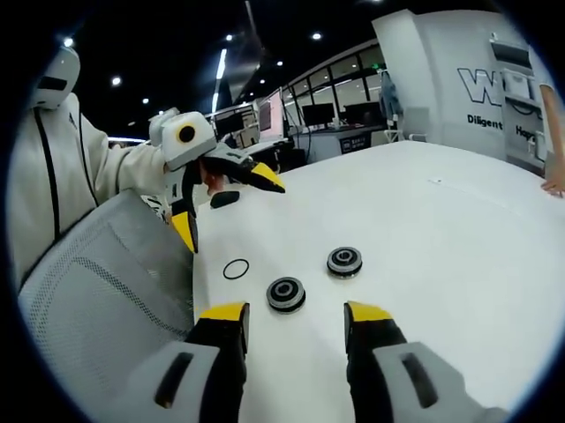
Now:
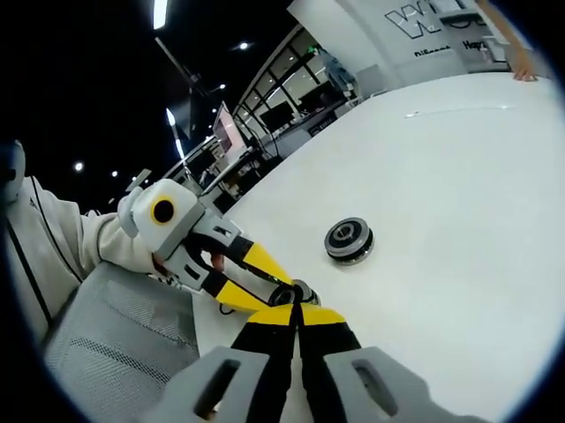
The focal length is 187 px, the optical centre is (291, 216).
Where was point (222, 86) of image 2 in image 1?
[280, 63]
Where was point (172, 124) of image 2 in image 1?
[218, 78]
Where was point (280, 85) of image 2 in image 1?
[332, 85]
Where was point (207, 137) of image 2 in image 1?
[243, 103]
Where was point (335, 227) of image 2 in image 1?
[339, 249]
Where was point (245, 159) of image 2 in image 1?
[277, 147]
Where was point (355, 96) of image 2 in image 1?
[396, 128]
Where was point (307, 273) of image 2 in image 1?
[304, 274]
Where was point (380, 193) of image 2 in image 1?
[379, 237]
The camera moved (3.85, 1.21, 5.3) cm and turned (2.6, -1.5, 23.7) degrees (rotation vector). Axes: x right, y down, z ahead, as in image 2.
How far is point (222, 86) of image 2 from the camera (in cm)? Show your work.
In image 1: (280, 63)
Lens distortion: too large to triangulate
Depth ≈ 343.7 cm
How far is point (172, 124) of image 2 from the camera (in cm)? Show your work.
In image 1: (218, 78)
Lens distortion: too large to triangulate
Depth ≈ 312.3 cm
